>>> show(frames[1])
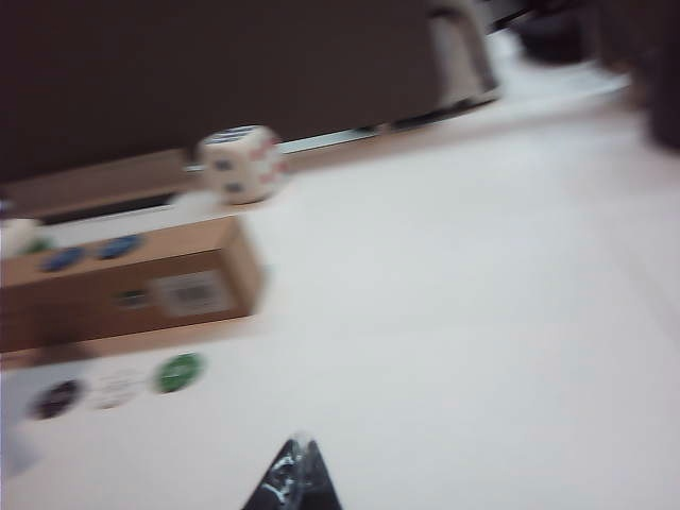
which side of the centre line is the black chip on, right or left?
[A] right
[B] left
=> [B]
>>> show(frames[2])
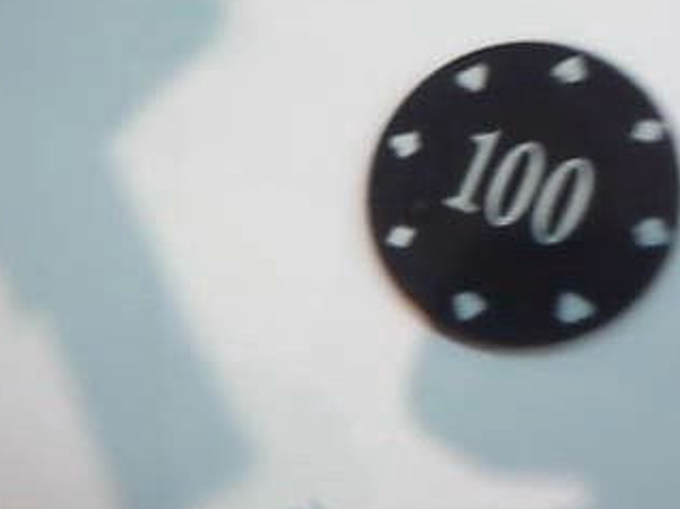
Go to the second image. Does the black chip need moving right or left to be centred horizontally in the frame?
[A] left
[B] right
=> [A]
